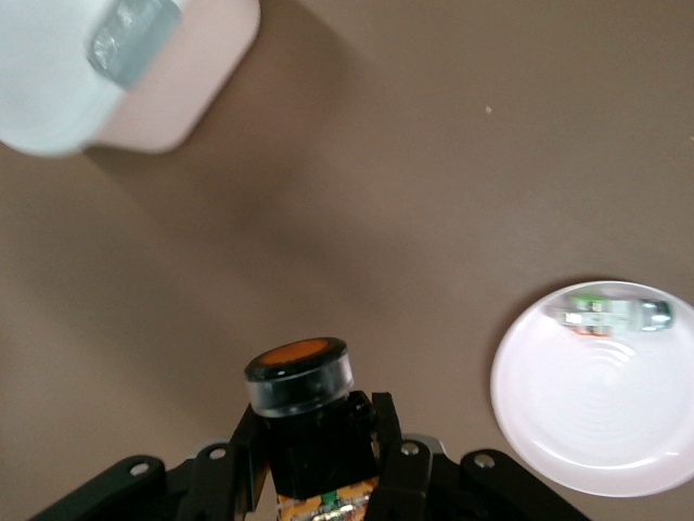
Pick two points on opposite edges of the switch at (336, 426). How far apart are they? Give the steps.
Real size ≈ 3.5 cm
Edge pixels: (267, 443), (375, 417)
Apparent size = √((375 - 267)² + (443 - 417)²) = 111 px
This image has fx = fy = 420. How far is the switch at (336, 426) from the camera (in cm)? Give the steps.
Depth = focal length × real size / apparent size = 420 × 3.5 / 111 = 13.2 cm
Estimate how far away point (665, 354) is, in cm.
35.0
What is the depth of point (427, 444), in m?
0.12
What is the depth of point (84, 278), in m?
0.46
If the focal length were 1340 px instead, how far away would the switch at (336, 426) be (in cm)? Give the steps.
Depth = focal length × real size / apparent size = 1340 × 3.5 / 111 = 42.3 cm
